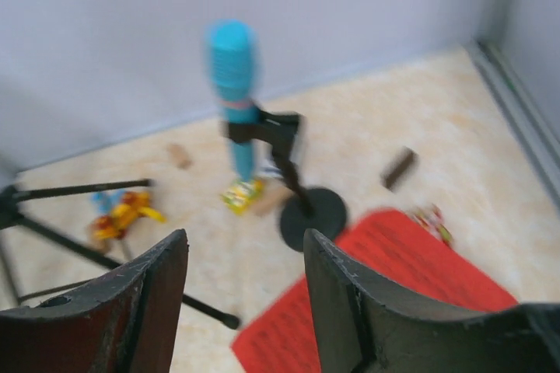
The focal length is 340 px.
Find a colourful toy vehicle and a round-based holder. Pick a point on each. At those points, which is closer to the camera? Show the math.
Colourful toy vehicle: pixel (122, 206), depth ≈ 62.5 cm
Round-based holder: pixel (328, 219), depth ≈ 49.3 cm
Depths: 49.3 < 62.5
Answer: round-based holder
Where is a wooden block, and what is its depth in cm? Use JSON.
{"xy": [180, 155], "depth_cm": 69.7}
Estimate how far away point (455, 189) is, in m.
0.464
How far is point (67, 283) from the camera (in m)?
0.647
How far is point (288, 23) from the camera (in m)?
0.602
